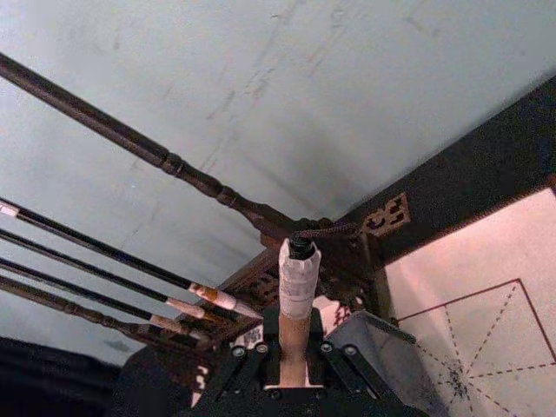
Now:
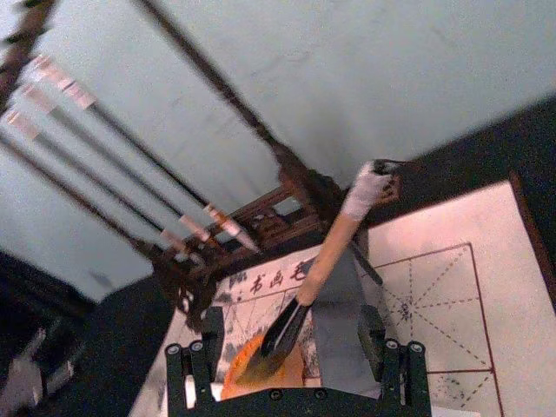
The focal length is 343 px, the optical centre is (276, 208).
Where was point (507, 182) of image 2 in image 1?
[549, 191]
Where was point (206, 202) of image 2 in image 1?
[188, 283]
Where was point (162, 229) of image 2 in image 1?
[150, 315]
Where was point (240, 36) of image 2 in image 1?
[182, 78]
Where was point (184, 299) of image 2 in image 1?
[197, 375]
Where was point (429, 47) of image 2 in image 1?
[407, 40]
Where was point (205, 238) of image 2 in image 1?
[199, 315]
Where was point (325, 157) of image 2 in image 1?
[316, 185]
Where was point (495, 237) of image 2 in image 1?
[553, 269]
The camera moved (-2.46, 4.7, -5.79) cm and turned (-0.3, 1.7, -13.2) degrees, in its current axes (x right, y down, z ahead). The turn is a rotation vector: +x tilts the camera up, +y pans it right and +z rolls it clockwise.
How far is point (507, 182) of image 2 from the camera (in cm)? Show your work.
Same point in image 1: (549, 191)
Lens distortion: small
Without the rotation = (549, 191) rotated by (0.3, -1.7, 13.2) degrees = (530, 250)
Parallax in y = 250 - 182 = 68 px
Pixels from centre = 250 - 208 = 42 px
Depth = (focal length × move down - pixels from centre × move ahead) / parallax = (343 × 4.7 - 42 × (-5.79)) / 68 = (1612.1 - (-243.18)) / 68 = 1855.28 / 68 = 27.3 cm
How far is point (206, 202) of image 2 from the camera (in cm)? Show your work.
Same point in image 1: (188, 283)
Lens distortion: small
Without the rotation = (188, 283) rotated by (0.3, -1.7, 13.2) degrees = (162, 258)
Parallax in y = 258 - 202 = 56 px
Pixels from centre = 258 - 208 = 50 px
Depth = (focal length × move down - pixels from centre × move ahead) / parallax = (343 × 4.7 - 50 × (-5.79)) / 56 = (1612.1 - (-289.5)) / 56 = 1901.6 / 56 = 34.0 cm
